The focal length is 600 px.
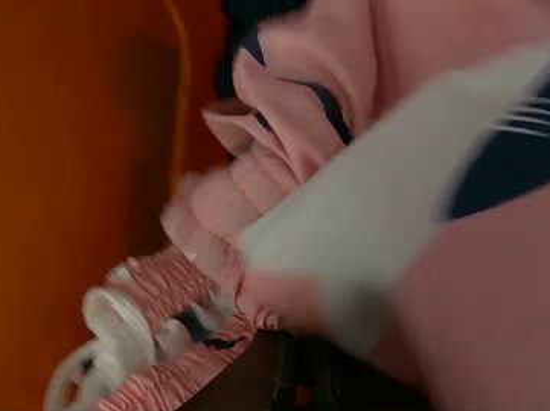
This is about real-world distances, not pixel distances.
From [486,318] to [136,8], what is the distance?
0.173 meters

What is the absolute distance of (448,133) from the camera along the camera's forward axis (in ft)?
0.441

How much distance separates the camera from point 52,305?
0.199 metres

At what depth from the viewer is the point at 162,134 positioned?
246mm

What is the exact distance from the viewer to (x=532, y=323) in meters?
0.124

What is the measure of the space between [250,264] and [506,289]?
2.22 inches

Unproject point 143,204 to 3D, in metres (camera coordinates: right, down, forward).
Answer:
(-0.051, 0.000, 0.237)

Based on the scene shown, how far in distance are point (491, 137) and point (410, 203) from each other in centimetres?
2.5

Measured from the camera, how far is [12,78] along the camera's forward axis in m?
0.184

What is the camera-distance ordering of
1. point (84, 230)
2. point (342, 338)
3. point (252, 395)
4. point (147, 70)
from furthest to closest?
point (147, 70)
point (84, 230)
point (342, 338)
point (252, 395)

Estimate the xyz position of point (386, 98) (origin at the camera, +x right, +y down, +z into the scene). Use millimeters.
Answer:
(28, -27, 149)

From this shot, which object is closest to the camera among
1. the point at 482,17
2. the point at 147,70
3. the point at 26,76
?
the point at 482,17

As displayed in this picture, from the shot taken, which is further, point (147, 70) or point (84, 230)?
point (147, 70)

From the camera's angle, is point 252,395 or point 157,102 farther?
point 157,102

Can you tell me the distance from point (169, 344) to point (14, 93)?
0.095 metres

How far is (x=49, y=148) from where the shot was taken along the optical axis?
0.645 ft

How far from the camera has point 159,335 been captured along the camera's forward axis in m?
0.143

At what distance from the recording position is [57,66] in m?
0.198

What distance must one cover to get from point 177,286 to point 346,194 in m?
0.048

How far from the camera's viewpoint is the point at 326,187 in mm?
132

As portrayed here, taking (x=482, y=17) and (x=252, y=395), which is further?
(x=482, y=17)

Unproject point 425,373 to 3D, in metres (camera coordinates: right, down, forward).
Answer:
(0.031, 0.035, 0.120)

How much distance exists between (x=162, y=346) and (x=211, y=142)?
13.9 cm
